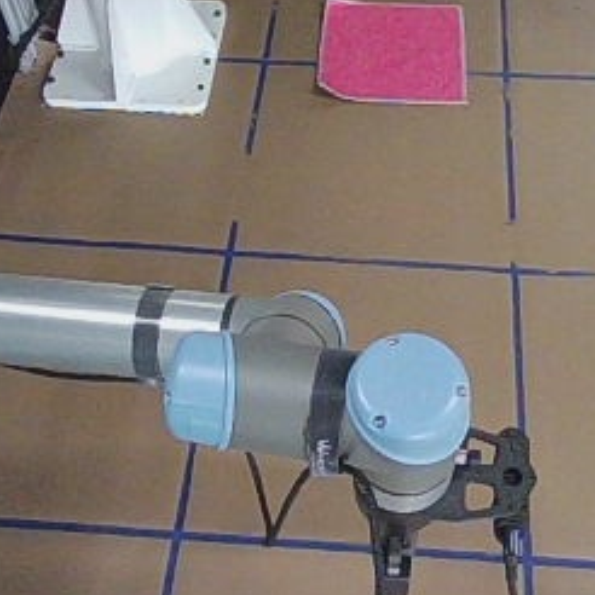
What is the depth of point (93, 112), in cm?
140.7
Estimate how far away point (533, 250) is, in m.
1.255
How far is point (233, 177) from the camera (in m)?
1.334
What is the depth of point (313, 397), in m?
0.555
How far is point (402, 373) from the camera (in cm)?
53.9
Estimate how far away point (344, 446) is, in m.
0.557
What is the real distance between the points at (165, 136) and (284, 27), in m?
0.314
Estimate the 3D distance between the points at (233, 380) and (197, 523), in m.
0.525
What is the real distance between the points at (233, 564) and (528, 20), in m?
1.049
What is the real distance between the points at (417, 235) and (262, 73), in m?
0.413
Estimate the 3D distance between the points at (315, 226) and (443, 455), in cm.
75.4
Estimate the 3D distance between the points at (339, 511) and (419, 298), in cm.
31.8
